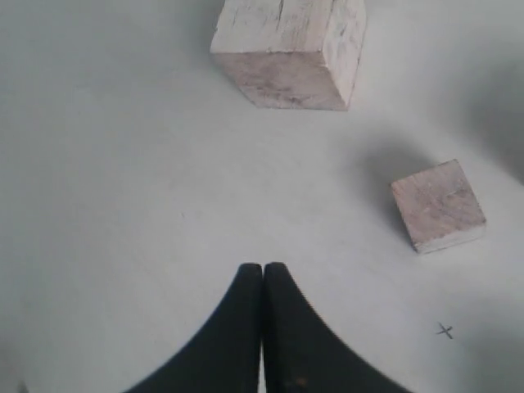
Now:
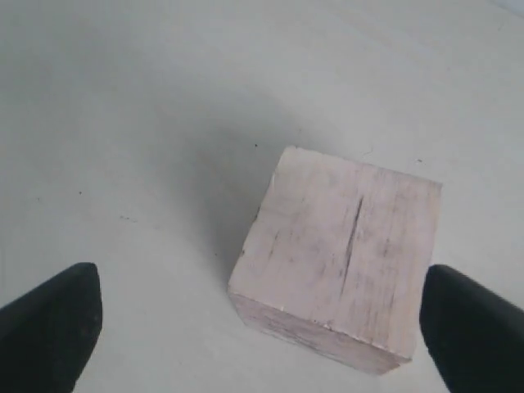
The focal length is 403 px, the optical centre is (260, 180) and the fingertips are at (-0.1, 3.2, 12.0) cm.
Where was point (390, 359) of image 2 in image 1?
[314, 62]
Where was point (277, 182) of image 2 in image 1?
out of view
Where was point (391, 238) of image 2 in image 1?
out of view
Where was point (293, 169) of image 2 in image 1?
out of view
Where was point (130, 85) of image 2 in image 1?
out of view
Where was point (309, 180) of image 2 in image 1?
out of view
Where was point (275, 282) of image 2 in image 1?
[237, 38]
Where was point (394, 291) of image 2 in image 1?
[309, 16]
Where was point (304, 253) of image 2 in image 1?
[253, 15]
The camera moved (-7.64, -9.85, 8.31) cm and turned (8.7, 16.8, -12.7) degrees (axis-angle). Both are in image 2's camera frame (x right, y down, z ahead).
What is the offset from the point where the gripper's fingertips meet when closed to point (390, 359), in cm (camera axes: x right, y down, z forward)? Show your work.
In image 1: (314, 62)
Lens distortion: small
Corrected for the turn = (314, 62) rotated by (-8.7, -16.8, 12.7) degrees = (213, 128)
Disparity in y = 128 - 359 = -231 px
Pixels from centre = 128 - 180 = -52 px
Depth = (focal length * move down - pixels from centre * move ahead) / disparity = (403 * (-9.85) - (-52) * 8.31) / (-231) = (-3969.55 - (-432.12)) / (-231) = -3537.43 / (-231) = 15.3 cm
Right of the camera = (x - centre x) * depth / focal length = (390 - 260) * 15.3 / 403 = 4.9 cm
Down from the camera = (y - centre y) * depth / focal length = (359 - 180) * 15.3 / 403 = 6.8 cm
Offset = (right, down, depth) - fingertips = (4.9, 6.8, 15.3) - (-0.1, 3.2, 12.0) = (5.0, 3.6, 3.3) cm
Is that point where the fingertips would close? no
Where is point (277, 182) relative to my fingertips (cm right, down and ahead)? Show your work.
In image 1: out of view, so can't triangulate
Estimated depth: about 18.2 cm
Right of the camera = (x - centre x) * depth / focal length = (277 - 260) * 18.2 / 403 = 0.8 cm
Down from the camera = (y - centre y) * depth / focal length = (182 - 180) * 18.2 / 403 = 0.1 cm
Offset = (right, down, depth) - fingertips = (0.8, 0.1, 18.2) - (-0.1, 3.2, 12.0) = (0.9, -3.1, 6.2) cm
Is that point where the fingertips would close? no
